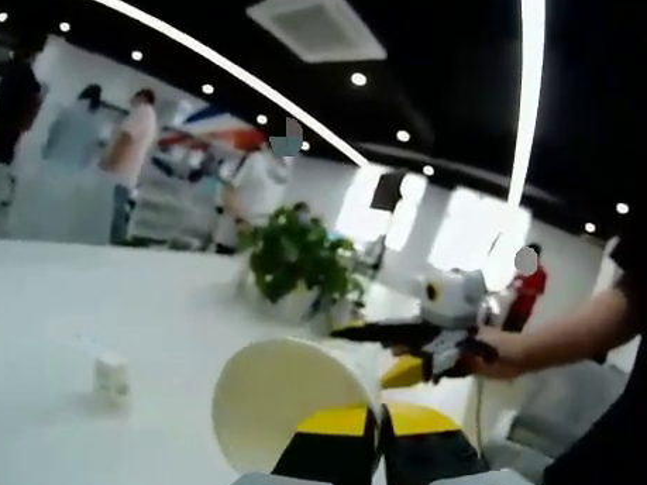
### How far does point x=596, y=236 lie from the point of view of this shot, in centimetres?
382.1 cm

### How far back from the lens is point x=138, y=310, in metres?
0.595 m

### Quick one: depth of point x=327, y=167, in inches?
255.8 in

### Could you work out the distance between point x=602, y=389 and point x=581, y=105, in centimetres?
266.1 cm

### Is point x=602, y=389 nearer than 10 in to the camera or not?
no

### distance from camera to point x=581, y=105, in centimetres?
188.7 cm

